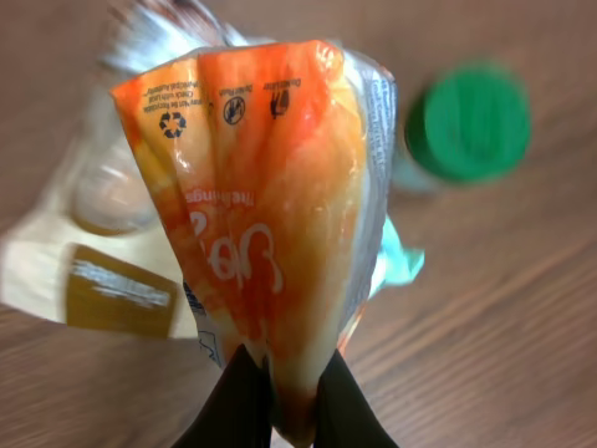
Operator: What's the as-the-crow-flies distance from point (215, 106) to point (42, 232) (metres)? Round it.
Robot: 0.20 metres
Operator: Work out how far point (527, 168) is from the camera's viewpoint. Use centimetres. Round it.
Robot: 33 centimetres
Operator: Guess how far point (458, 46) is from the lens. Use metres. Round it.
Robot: 0.32 metres
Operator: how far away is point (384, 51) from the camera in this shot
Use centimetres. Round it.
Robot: 30 centimetres
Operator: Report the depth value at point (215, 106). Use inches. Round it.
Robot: 3 inches
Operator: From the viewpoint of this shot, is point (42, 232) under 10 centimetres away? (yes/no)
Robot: no
